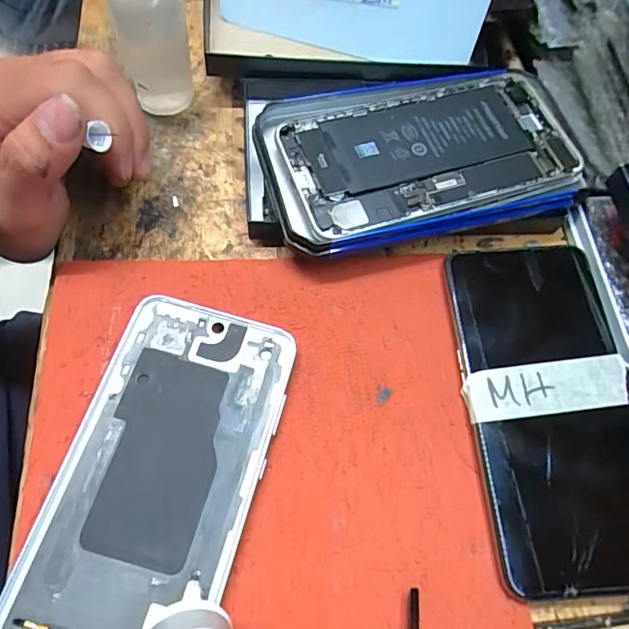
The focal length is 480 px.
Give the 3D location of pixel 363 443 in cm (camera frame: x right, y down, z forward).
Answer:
(2.2, 5.9, 21.8)

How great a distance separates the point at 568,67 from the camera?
289mm

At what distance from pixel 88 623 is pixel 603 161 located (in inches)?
12.88

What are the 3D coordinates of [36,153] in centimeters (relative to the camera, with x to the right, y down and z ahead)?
(-11.0, -6.3, 18.9)

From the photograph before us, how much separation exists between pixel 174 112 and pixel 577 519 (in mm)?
300

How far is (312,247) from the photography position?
0.230m

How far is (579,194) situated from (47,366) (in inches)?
10.99

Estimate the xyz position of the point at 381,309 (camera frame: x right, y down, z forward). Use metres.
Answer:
(0.034, -0.002, 0.244)

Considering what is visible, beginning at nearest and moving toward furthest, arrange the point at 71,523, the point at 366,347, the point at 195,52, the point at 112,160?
the point at 71,523, the point at 112,160, the point at 366,347, the point at 195,52

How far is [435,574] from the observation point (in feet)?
0.647

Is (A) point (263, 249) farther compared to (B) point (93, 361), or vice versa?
(A) point (263, 249)

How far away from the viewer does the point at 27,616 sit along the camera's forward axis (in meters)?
0.175

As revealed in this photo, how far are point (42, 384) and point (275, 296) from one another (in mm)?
113

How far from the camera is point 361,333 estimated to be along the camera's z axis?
0.238 m

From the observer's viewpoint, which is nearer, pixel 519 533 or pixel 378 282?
pixel 519 533

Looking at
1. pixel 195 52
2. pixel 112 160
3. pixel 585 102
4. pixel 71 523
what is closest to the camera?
pixel 71 523

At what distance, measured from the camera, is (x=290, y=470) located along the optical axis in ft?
0.690

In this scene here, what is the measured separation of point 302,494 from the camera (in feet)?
0.679

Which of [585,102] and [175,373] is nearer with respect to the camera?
[175,373]

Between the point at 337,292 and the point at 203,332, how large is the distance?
71 millimetres

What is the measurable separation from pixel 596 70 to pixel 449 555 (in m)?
0.260

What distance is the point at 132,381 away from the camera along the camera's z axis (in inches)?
8.36

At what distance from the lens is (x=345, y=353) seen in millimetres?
235
